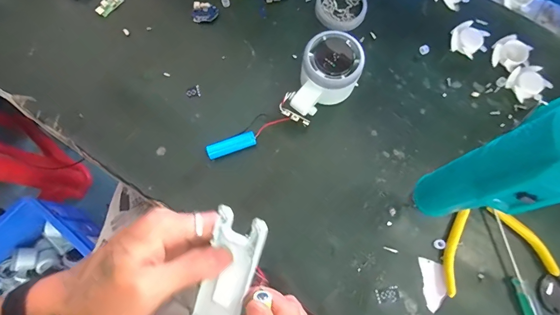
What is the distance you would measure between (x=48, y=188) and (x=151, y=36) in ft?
2.589

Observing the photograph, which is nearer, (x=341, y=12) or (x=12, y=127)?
(x=341, y=12)

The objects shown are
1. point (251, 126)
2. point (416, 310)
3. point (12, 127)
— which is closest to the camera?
point (416, 310)

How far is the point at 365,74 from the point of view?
386 mm

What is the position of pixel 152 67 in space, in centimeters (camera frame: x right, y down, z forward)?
(-14.2, -10.0, 38.3)

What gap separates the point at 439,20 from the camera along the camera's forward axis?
1.315 feet

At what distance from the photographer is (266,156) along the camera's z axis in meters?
0.360

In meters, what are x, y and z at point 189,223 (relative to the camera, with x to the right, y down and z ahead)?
(-0.072, 0.053, 0.276)

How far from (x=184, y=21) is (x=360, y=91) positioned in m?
0.218

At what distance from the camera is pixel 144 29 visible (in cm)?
39.8

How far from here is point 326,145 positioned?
0.363 metres

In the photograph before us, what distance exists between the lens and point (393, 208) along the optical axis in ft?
1.129

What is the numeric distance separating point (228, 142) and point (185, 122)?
0.180ft

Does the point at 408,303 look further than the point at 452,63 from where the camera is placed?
No

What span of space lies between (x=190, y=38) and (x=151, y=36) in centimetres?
4.6

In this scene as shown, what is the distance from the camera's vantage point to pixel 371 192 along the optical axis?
35.1 centimetres

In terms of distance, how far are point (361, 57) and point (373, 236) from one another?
174 millimetres

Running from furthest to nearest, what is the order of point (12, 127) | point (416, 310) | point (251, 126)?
1. point (12, 127)
2. point (251, 126)
3. point (416, 310)

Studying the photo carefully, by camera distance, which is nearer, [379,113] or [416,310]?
[416,310]

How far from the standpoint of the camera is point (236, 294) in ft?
0.917

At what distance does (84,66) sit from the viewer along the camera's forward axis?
38.4cm

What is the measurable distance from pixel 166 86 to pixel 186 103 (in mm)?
31

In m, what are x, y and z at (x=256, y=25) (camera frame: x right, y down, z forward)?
(-0.027, -0.153, 0.401)
